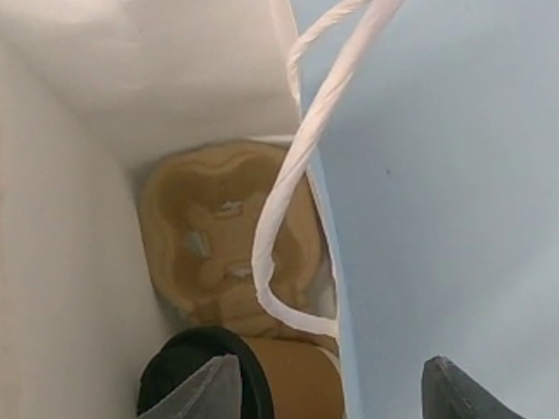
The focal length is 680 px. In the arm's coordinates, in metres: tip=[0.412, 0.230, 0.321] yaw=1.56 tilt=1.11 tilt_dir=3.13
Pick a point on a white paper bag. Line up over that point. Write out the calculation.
White paper bag: at (33, 217)
Going straight down, the gripper lands at: (331, 403)
Offset right in the picture ≈ -0.116 m
Offset up in the picture ≈ 0.067 m
Picture right, in the arm's axes = (cos(yaw), sin(yaw)) = (cos(1.56), sin(1.56)) = (0.011, 1.000)
Picture up, in the arm's axes = (-sin(yaw), cos(yaw)) = (-1.000, 0.011)
Move = offset right × picture right + offset up × picture up = -0.116 × (0.011, 1.000) + 0.067 × (-1.000, 0.011) = (-0.068, -0.115) m
Goal = tip + move = (0.412, 0.230) + (-0.068, -0.115) = (0.344, 0.115) m
Distance to move = √((-0.068)² + (-0.115)²) = 0.134 m
Already lined up (within 0.02 m)? 0.134 ≥ 0.02, so no
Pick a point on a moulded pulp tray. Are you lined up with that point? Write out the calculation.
Moulded pulp tray: at (215, 210)
Going straight down, the gripper lands at: (331, 403)
Offset right in the picture ≈ -0.075 m
Offset up in the picture ≈ 0.127 m
Picture right, in the arm's axes = (cos(yaw), sin(yaw)) = (cos(1.56), sin(1.56)) = (0.011, 1.000)
Picture up, in the arm's axes = (-sin(yaw), cos(yaw)) = (-1.000, 0.011)
Move = offset right × picture right + offset up × picture up = -0.075 × (0.011, 1.000) + 0.127 × (-1.000, 0.011) = (-0.128, -0.074) m
Goal = tip + move = (0.412, 0.230) + (-0.128, -0.074) = (0.284, 0.156) m
Distance to move = √((-0.128)² + (-0.074)²) = 0.148 m
Lined up (within 0.02 m)? 0.148 ≥ 0.02, so no
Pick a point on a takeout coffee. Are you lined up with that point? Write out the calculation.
Takeout coffee: at (293, 412)
Going straight down, the gripper lands at: (331, 403)
Offset right in the picture ≈ -0.019 m
Offset up in the picture ≈ -0.006 m
Picture right, in the arm's axes = (cos(yaw), sin(yaw)) = (cos(1.56), sin(1.56)) = (0.011, 1.000)
Picture up, in the arm's axes = (-sin(yaw), cos(yaw)) = (-1.000, 0.011)
Move = offset right × picture right + offset up × picture up = -0.019 × (0.011, 1.000) + (-0.006) × (-1.000, 0.011) = (0.006, -0.019) m
Goal = tip + move = (0.412, 0.230) + (0.006, -0.019) = (0.418, 0.211) m
Distance to move = √(0.006² + (-0.019)²) = 0.01992 m
Lined up (within 0.02 m)? 0.01992 < 0.02, so yes
